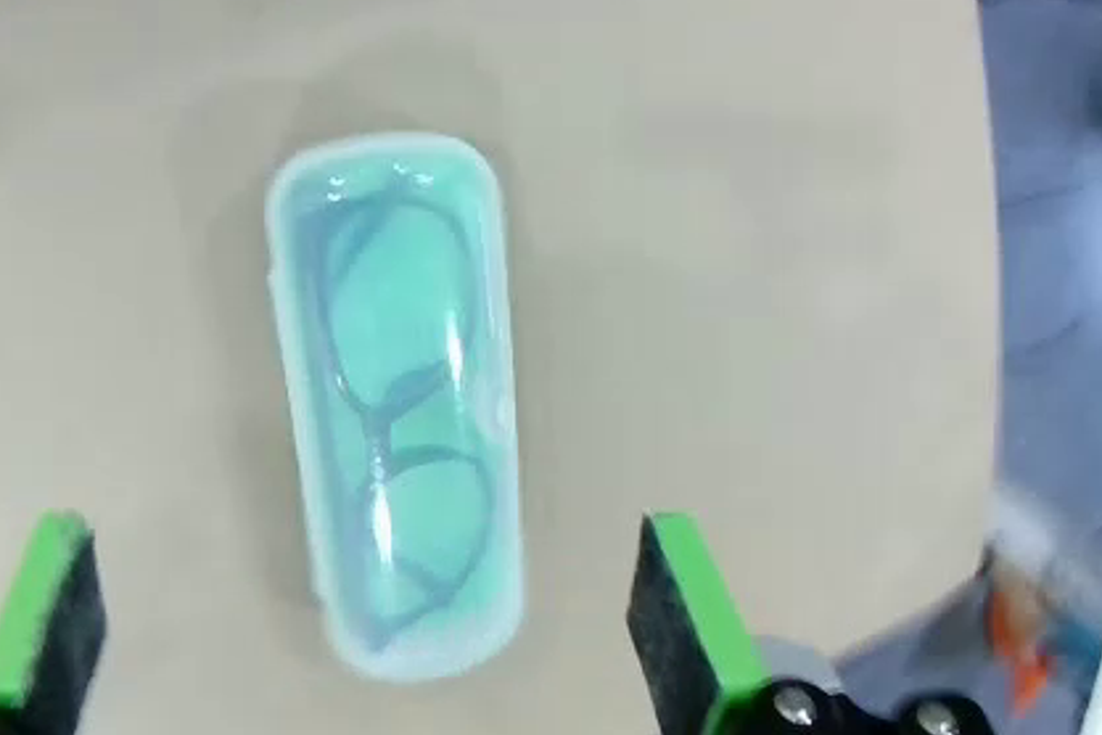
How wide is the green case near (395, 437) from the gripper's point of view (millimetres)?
62
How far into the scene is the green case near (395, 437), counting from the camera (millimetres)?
254
